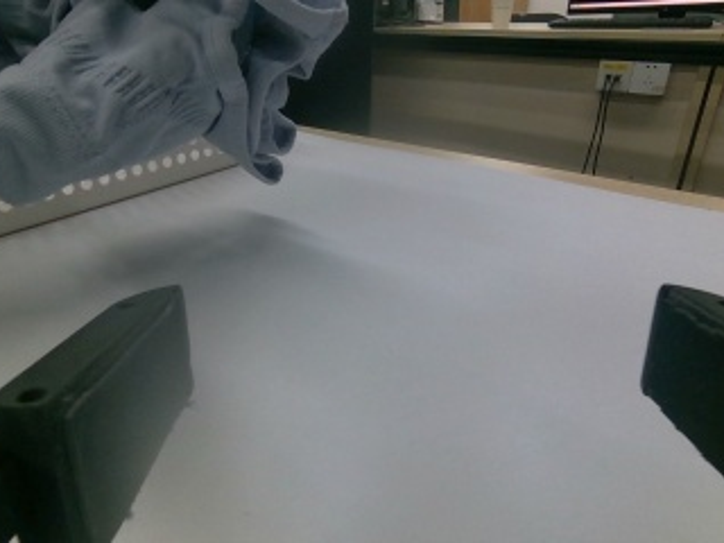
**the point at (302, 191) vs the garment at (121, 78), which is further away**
point at (302, 191)

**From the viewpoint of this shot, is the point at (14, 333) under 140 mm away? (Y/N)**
N

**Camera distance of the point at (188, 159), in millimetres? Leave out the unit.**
474

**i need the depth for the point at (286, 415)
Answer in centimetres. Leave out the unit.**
20.7

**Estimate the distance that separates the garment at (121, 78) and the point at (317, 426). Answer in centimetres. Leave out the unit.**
17.9

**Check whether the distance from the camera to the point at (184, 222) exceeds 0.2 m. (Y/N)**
Y

